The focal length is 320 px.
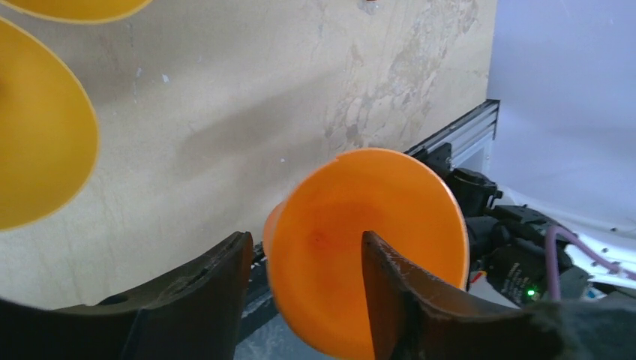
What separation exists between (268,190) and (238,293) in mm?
299

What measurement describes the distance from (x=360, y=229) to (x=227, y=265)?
82mm

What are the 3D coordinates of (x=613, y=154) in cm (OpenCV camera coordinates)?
(55.1, -5.3, 60.3)

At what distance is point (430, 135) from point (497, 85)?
242 millimetres

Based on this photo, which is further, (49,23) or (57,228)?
(57,228)

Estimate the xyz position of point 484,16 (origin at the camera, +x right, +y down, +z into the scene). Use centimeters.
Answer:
(30.3, -31.2, 59.7)

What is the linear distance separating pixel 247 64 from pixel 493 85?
604 millimetres

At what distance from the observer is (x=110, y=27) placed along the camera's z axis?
0.839 ft

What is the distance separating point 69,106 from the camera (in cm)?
15.2

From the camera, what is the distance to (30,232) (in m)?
0.268

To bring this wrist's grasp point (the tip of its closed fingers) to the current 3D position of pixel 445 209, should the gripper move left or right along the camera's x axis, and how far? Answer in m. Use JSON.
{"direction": "right", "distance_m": 0.066}

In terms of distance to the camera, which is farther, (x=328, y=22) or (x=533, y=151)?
(x=533, y=151)

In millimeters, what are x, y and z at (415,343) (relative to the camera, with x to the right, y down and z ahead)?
(19, 33, 66)

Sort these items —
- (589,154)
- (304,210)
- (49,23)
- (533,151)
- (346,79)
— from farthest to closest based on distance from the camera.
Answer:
(533,151)
(589,154)
(346,79)
(49,23)
(304,210)

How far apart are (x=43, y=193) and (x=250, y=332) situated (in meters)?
0.392

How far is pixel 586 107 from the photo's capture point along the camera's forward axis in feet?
1.976

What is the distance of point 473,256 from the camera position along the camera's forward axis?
317 millimetres

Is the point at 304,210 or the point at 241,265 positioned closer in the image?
the point at 241,265

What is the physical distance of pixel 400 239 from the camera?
166 mm

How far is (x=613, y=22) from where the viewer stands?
0.522m

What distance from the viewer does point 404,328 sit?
0.075 meters

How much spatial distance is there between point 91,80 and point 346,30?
284 mm

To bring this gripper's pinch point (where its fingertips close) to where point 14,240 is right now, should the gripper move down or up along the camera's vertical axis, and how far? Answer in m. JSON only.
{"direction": "down", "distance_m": 0.022}

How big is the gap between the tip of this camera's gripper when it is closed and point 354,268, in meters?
0.037

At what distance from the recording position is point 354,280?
16.6 cm

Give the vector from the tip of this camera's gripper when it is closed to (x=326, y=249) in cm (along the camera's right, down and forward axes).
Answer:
(1.0, 0.9, 1.8)

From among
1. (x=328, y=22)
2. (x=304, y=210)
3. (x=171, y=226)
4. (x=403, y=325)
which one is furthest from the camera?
(x=328, y=22)
